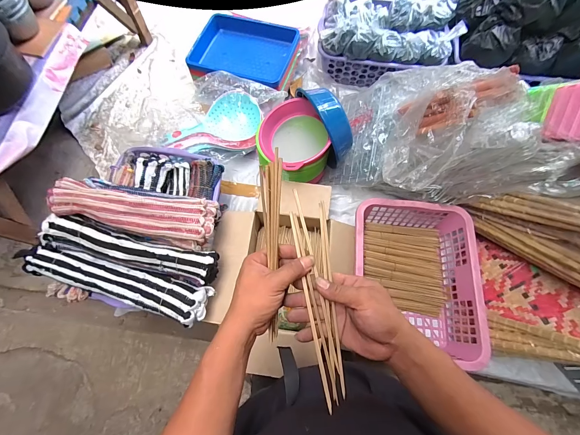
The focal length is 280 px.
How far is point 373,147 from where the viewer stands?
800 mm

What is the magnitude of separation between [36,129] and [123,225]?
0.84 m

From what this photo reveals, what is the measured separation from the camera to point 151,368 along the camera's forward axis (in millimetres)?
1167

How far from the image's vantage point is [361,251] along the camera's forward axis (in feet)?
2.40

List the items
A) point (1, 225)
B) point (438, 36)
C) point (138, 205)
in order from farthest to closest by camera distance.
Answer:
point (1, 225) → point (438, 36) → point (138, 205)

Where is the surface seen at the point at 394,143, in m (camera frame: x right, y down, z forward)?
(0.270, -0.193, 0.715)

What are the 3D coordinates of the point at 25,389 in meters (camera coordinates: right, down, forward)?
(-1.098, 0.714, 1.138)

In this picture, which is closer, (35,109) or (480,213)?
(480,213)

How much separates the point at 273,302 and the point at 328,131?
0.54 m

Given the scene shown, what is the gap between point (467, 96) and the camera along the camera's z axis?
0.65 metres

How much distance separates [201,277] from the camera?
62.7 cm

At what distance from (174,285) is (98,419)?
932mm

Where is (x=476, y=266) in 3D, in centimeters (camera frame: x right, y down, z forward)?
(47.5, 12.3, 70.9)

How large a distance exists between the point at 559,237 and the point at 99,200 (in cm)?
100.5

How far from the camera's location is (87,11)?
117.9 centimetres

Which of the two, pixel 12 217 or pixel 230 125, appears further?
pixel 12 217

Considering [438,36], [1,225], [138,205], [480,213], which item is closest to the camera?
[138,205]

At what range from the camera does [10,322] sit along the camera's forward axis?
1.22 meters

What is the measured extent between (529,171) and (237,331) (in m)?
0.70

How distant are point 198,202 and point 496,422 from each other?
604 millimetres

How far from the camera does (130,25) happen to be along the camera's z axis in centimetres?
142.8

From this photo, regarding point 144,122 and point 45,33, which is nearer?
point 144,122

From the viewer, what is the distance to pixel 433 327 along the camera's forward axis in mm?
796
